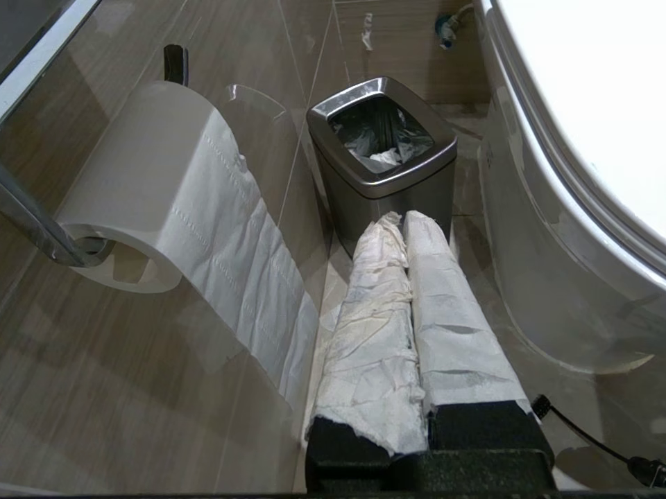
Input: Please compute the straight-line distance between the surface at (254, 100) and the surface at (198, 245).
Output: Around 364 mm, point to point.
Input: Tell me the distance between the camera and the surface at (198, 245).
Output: 247 mm, roughly.
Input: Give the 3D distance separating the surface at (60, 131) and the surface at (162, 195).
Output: Just about 98 mm.
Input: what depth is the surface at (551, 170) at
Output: About 440 mm.
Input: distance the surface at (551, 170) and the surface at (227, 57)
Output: It comes to 354 mm.
